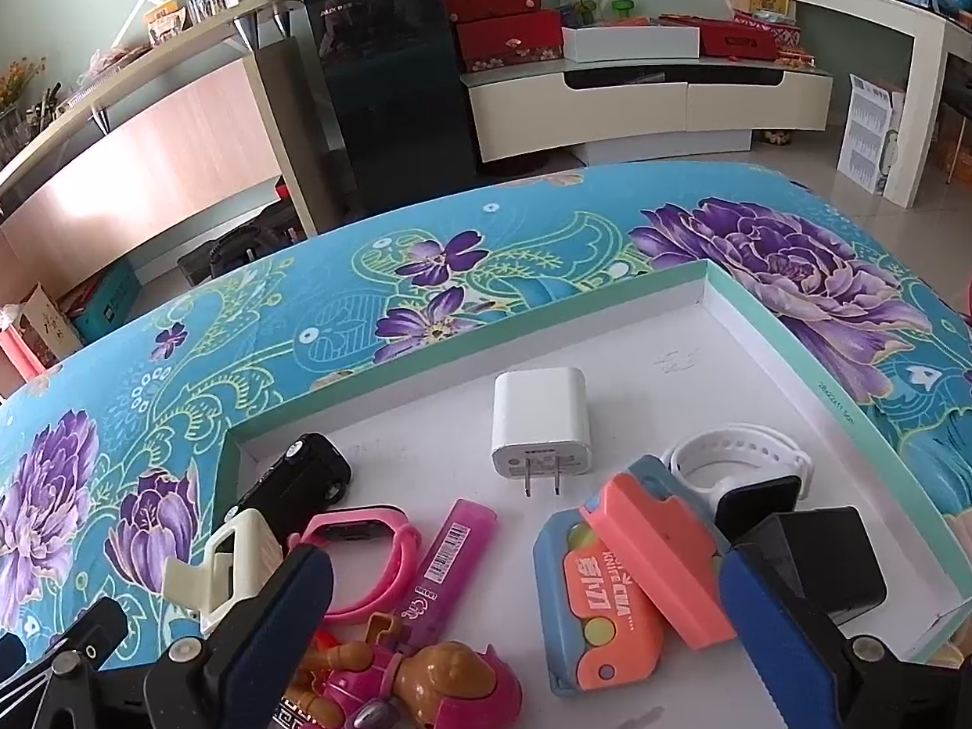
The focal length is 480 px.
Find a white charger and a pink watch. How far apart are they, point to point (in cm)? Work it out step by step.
White charger: at (539, 407), depth ≈ 20.6 cm
Pink watch: at (352, 523), depth ≈ 19.1 cm
Difference across the image ≈ 9.4 cm
Depth difference = 20.6 - 19.1 = 1.5 cm
Straight-line distance = sqrt(difference across the image^2 + depth difference^2) = sqrt(9.4^2 + 1.5^2) = 9.5 cm
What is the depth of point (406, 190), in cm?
116.2
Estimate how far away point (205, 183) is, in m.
1.076
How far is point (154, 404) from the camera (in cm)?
28.7
